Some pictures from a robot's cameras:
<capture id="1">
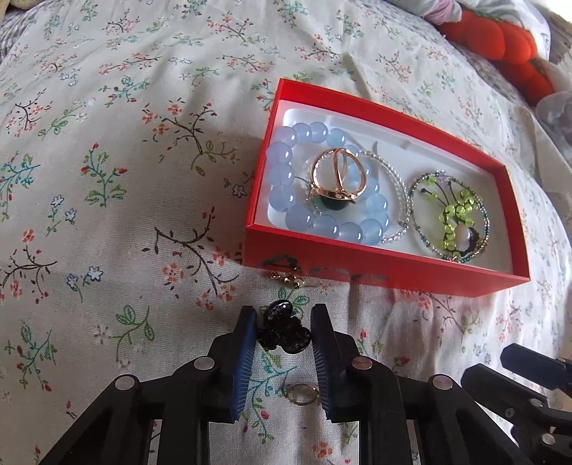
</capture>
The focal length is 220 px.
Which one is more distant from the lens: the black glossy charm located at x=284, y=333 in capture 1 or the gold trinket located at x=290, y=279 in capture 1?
Of the pair the black glossy charm located at x=284, y=333 in capture 1 and the gold trinket located at x=290, y=279 in capture 1, the one farther out is the gold trinket.
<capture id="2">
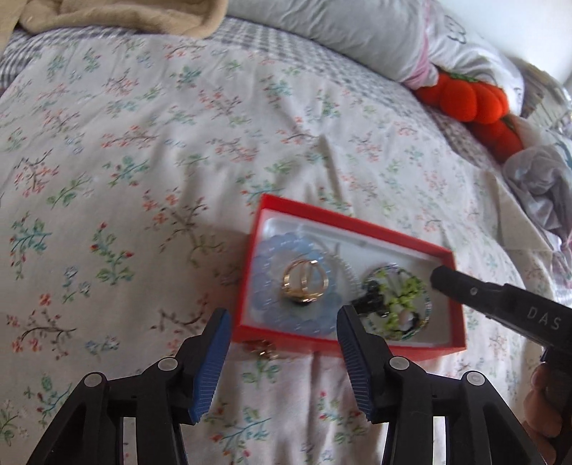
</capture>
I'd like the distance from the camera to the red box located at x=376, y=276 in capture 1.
Looking through the camera, the red box located at x=376, y=276 in capture 1 is about 13.2 cm away.
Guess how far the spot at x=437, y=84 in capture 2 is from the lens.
Looking through the camera, the spot at x=437, y=84 in capture 2 is about 59.2 cm away.
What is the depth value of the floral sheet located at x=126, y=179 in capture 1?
From where the picture was taken, the floral sheet located at x=126, y=179 in capture 1 is about 13.5 cm away.
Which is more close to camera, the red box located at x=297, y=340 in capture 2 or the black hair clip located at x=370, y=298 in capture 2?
Of the red box located at x=297, y=340 in capture 2 and the black hair clip located at x=370, y=298 in capture 2, the lower depth value goes to the red box.
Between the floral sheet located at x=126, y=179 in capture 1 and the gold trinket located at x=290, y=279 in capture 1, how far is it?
Measured in 3D, the distance from the gold trinket located at x=290, y=279 in capture 1 to the floral sheet located at x=126, y=179 in capture 1 is 11.6 cm.
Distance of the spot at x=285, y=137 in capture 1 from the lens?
The spot at x=285, y=137 in capture 1 lies at roughly 12.0 cm from the camera.
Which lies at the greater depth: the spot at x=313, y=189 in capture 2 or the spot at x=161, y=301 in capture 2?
Between the spot at x=313, y=189 in capture 2 and the spot at x=161, y=301 in capture 2, the object deeper in the scene is the spot at x=313, y=189 in capture 2.
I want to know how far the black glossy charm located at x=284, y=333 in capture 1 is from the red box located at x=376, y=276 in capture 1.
Measured in 3D, the distance from the black glossy charm located at x=284, y=333 in capture 1 to the red box located at x=376, y=276 in capture 1 is 5.6 cm.
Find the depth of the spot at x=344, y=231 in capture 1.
The camera is separated from the spot at x=344, y=231 in capture 1 by 10.7 cm.
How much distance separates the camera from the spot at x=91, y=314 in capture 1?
The estimated depth of the spot at x=91, y=314 in capture 1 from the camera is 10.5 cm.
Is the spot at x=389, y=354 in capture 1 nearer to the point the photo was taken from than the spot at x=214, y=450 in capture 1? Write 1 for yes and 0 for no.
0
